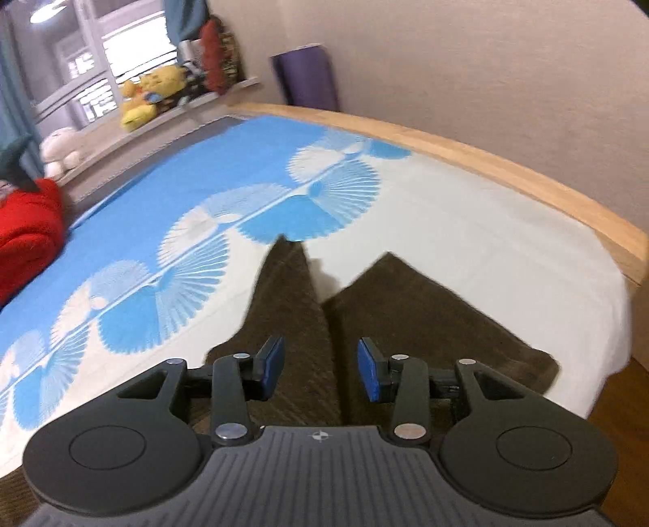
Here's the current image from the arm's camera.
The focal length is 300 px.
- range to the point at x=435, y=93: 30.9 in.
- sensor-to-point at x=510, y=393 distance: 2.7 in.
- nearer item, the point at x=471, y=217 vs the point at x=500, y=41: The point at x=471, y=217.
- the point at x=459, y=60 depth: 24.8 in.
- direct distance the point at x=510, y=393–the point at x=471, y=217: 14.4 in.
